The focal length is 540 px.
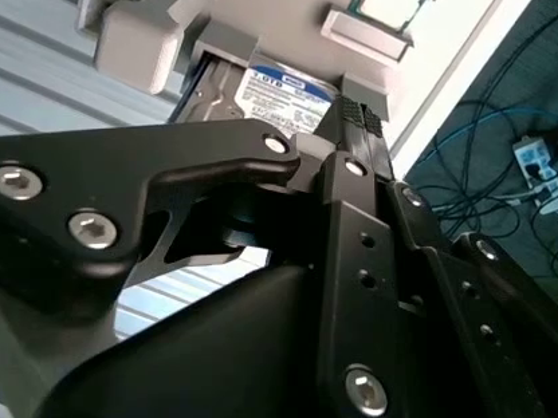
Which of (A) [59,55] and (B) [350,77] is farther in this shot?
(A) [59,55]

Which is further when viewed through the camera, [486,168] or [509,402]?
[486,168]

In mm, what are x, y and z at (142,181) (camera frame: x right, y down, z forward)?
(-21, -4, 86)

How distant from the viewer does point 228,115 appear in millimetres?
270

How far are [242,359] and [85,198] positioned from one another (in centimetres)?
3.2

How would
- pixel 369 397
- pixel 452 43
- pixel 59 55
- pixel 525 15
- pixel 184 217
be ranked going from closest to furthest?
1. pixel 369 397
2. pixel 184 217
3. pixel 452 43
4. pixel 59 55
5. pixel 525 15

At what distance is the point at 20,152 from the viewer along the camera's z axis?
0.260ft

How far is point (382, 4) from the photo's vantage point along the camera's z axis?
306 mm

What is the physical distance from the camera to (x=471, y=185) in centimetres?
135.2

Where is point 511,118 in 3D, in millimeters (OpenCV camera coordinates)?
(555, -215, 1221)

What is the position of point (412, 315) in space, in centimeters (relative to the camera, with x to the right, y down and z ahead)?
(2.3, 1.8, 9.2)

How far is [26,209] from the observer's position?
0.234ft

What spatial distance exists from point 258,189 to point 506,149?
4.263 feet

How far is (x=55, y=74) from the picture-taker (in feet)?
1.243

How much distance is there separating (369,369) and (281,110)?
0.776ft

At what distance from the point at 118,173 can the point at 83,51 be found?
31.7 cm

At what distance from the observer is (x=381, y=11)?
1.013 feet

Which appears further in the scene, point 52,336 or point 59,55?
point 59,55

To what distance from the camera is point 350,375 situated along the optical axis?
6.7 cm

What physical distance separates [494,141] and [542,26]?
0.296m

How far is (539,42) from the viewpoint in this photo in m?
1.098

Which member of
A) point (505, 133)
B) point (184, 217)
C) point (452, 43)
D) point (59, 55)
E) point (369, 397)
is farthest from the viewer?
point (505, 133)
